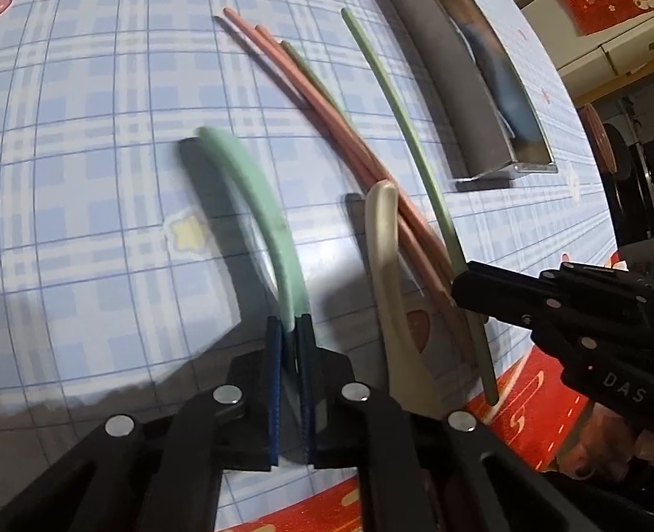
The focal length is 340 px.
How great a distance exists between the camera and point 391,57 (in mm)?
204

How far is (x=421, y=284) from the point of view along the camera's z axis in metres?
0.180

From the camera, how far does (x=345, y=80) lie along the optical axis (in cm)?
17.6

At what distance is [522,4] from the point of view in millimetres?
1375

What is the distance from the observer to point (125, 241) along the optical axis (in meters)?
0.108

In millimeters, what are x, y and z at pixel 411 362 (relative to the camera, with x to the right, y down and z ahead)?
(41, 46, 156)

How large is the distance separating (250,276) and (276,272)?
15mm

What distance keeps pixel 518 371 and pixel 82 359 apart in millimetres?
272

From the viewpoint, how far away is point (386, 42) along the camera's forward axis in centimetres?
20.5

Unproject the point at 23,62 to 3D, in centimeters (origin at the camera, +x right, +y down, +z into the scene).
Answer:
(-13.3, -9.0, 8.6)

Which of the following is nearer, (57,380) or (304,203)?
(57,380)

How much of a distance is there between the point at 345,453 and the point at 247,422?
24 mm

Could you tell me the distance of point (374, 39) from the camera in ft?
0.651

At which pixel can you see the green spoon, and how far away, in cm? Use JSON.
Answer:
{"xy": [255, 197], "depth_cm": 12.0}

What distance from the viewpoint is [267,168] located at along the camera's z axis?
0.142 m

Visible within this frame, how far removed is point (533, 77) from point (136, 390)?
57.3 centimetres

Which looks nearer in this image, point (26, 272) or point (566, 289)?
point (26, 272)

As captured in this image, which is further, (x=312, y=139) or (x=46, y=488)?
(x=312, y=139)
